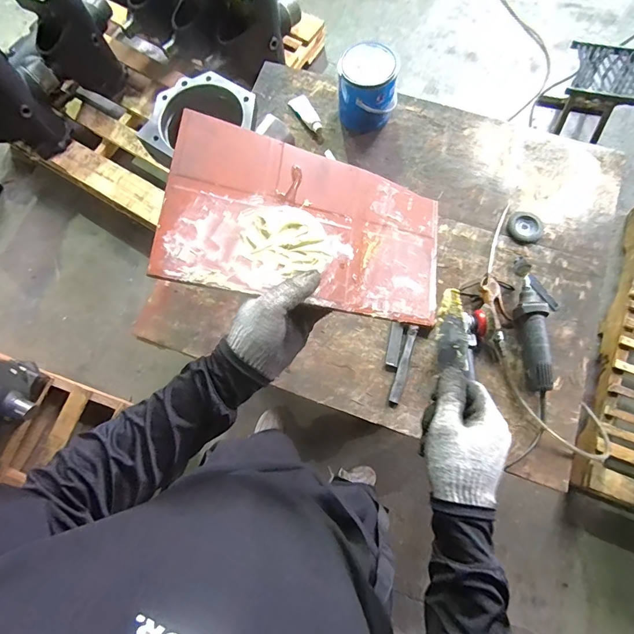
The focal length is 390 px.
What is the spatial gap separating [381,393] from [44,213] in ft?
5.461

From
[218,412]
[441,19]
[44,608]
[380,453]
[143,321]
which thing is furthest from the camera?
[441,19]

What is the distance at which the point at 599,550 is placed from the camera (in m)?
1.241

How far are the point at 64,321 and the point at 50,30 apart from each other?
1.010 m

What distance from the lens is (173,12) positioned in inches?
54.49

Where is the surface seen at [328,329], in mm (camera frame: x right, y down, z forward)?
(30, 31, 975)

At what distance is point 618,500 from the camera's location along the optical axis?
3.909ft

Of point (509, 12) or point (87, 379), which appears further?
point (509, 12)

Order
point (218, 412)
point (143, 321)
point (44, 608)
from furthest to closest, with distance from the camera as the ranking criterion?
point (143, 321), point (218, 412), point (44, 608)

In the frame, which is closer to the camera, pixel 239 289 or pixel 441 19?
pixel 239 289

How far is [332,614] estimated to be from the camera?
0.996 feet

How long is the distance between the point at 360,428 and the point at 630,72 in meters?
1.672

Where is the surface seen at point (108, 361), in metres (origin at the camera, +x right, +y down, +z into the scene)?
(-0.822, 0.174, 1.519)

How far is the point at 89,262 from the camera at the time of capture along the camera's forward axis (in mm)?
1594

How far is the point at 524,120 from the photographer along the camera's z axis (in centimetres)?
171.2

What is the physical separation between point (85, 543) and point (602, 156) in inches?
55.83

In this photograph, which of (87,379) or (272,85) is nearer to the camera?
(272,85)

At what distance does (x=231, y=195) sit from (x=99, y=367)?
1395 mm

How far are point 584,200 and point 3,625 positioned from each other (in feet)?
4.384

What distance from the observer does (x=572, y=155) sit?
1.098m

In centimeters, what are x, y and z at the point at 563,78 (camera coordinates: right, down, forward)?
(113.9, -110.4, 178.3)

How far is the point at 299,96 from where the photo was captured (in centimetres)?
116.0

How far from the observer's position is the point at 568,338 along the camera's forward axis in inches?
37.83
